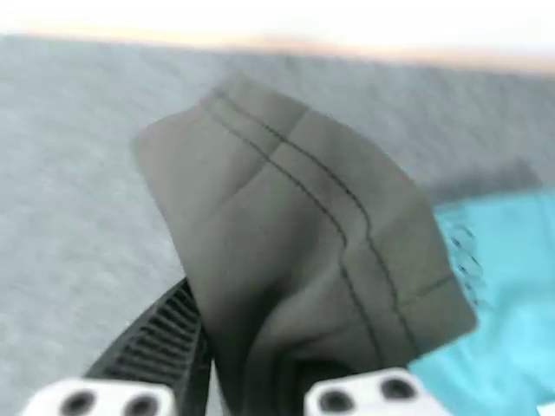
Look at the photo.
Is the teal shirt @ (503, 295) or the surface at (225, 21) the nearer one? teal shirt @ (503, 295)
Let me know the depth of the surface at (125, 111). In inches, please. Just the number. 14.3
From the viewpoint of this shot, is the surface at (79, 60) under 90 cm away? yep
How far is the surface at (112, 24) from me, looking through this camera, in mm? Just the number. 392
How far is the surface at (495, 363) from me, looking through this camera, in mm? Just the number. 224
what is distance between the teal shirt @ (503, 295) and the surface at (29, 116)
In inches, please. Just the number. 17.1
